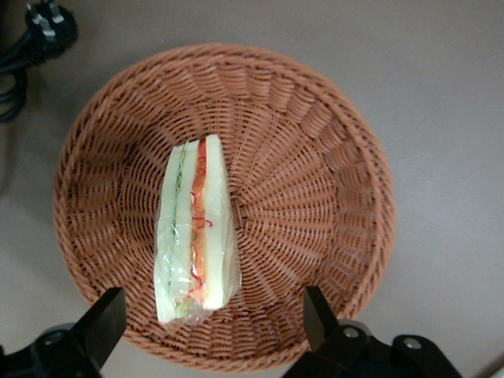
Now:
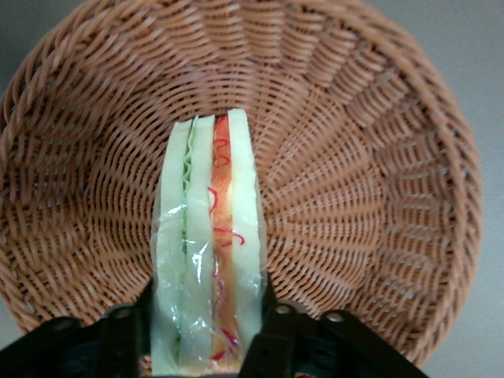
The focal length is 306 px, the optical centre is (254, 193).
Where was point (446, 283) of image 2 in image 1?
[374, 245]
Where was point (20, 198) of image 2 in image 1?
[77, 205]
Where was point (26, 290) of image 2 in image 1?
[84, 268]
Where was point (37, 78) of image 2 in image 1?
[88, 124]
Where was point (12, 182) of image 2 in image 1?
[73, 194]
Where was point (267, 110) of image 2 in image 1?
[243, 131]
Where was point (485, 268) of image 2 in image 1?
[419, 237]
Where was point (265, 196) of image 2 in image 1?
[246, 192]
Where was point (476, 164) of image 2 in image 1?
[384, 162]
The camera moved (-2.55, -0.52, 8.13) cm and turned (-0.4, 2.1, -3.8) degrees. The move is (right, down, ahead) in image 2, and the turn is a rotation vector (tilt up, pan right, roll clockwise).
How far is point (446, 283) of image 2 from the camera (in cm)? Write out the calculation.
In image 1: (374, 245)
Lens distortion: small
Corrected for the turn = (374, 245) rotated by (0.4, -2.1, 3.8) degrees = (358, 249)
Disparity in x = 358 − 446 = -88 px
Pixels from centre = 358 − 254 = 104 px
Depth = (focal length × move right − pixels from centre × move ahead) / disparity = (306 × (-2.55) − 104 × 8.13) / (-88) = (-780.3 − 845.52) / (-88) = -1625.82 / (-88) = 18.5 cm
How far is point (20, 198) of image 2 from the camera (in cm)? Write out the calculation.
In image 1: (77, 205)
Lens distortion: small
Corrected for the turn = (77, 205) rotated by (0.4, -2.1, 3.8) degrees = (61, 191)
Disparity in x = 61 − 20 = 41 px
Pixels from centre = 61 − 254 = -193 px
Depth = (focal length × move right − pixels from centre × move ahead) / disparity = (306 × (-2.55) − (-193) × 8.13) / 41 = (-780.3 − (-1569.09)) / 41 = 788.79 / 41 = 19.2 cm
